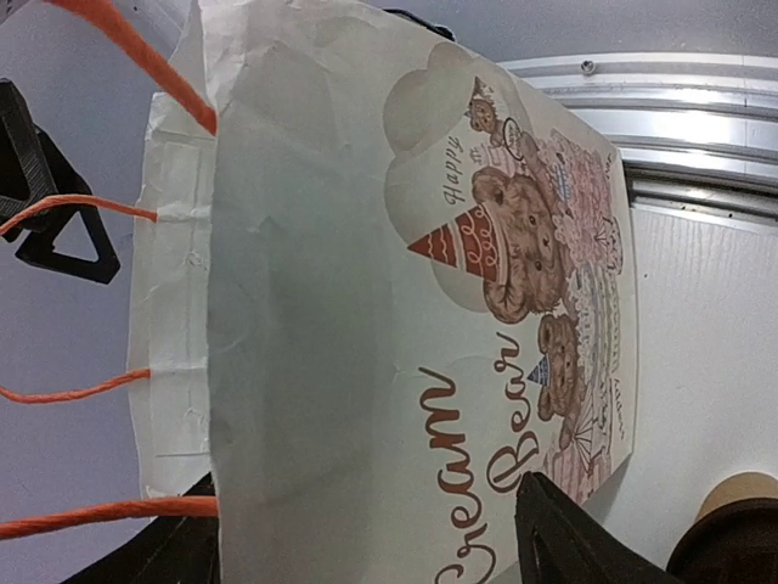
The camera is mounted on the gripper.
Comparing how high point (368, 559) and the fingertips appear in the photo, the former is lower.
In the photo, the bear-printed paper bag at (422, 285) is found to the right of the gripper.
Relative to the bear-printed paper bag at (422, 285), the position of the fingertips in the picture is lower.
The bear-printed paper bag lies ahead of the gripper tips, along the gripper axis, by 1.8 inches.
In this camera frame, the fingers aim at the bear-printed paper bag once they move up.
